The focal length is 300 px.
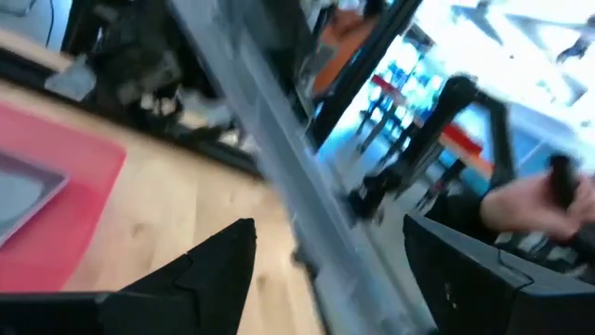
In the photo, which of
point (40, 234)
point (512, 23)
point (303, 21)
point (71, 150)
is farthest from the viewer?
point (512, 23)

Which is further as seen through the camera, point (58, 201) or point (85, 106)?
point (85, 106)

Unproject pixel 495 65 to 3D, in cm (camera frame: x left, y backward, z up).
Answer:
(-284.1, -434.8, 153.6)

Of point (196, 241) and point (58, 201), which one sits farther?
point (196, 241)

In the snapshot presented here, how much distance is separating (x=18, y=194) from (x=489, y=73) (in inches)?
209.67

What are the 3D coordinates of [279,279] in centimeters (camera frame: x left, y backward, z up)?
(3.1, -44.2, -16.0)

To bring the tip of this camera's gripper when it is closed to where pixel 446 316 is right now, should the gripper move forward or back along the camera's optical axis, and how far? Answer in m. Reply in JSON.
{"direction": "back", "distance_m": 0.028}

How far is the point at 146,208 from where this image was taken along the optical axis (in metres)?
0.403

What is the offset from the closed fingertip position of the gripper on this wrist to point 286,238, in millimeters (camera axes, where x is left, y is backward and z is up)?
(34, -422, -100)

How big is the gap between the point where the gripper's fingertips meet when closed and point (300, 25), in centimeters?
12.2

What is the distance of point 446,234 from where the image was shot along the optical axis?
0.285 ft

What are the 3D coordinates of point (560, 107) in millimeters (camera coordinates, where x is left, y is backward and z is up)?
(-3598, -4124, 879)

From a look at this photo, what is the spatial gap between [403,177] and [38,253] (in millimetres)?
653

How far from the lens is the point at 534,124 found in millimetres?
4265

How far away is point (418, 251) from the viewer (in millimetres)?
95

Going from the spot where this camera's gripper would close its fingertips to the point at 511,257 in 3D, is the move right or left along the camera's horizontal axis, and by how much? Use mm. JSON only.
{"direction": "right", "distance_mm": 41}

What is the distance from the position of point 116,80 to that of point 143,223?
247 mm

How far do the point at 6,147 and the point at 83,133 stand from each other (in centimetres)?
7.5

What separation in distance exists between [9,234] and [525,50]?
5468 mm

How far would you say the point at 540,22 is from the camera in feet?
13.327

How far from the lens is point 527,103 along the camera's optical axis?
427.0 centimetres

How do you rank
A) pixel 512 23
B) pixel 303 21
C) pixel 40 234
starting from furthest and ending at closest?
pixel 512 23 > pixel 40 234 > pixel 303 21

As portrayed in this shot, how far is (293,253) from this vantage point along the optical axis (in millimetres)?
508

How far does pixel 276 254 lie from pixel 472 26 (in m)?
5.178

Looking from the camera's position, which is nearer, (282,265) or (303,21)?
(303,21)

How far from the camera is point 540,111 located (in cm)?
422.1

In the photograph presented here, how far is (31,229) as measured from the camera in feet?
0.975
